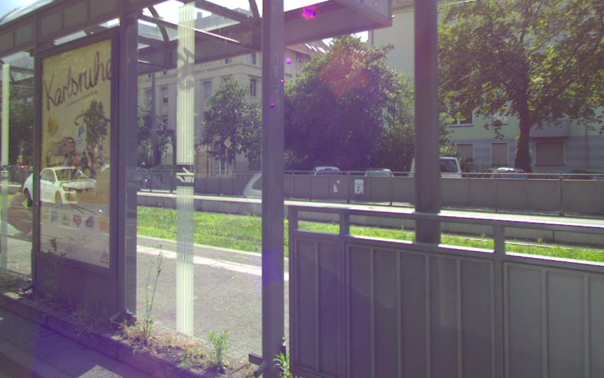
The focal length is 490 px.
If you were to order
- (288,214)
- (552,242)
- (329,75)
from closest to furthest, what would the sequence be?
1. (552,242)
2. (288,214)
3. (329,75)

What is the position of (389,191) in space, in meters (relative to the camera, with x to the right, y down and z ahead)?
(2.50, 0.04, 14.70)

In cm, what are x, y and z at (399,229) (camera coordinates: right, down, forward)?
(220, 88, 1163)

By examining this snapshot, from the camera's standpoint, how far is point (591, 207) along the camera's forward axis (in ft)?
39.3

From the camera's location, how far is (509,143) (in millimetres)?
37166

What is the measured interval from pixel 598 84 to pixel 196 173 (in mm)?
25908

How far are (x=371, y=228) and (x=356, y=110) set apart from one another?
54.9ft

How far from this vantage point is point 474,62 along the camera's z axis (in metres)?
23.6

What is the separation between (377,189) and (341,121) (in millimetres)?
13329

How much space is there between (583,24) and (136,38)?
21.7 meters

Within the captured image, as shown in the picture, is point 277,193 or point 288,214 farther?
point 277,193

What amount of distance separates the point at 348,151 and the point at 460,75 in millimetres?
9221

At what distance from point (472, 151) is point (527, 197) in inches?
1069

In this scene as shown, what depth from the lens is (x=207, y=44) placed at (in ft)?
16.6

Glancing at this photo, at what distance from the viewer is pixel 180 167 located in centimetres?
305

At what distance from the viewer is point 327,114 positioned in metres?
28.3

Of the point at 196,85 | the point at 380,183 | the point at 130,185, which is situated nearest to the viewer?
the point at 196,85

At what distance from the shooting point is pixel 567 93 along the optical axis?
79.4 feet

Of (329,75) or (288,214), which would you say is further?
(329,75)

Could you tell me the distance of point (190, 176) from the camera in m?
3.03

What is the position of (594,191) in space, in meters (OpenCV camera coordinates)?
(6.59, 0.01, 11.92)

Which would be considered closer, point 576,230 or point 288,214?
point 576,230

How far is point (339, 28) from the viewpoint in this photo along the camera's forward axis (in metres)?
4.10
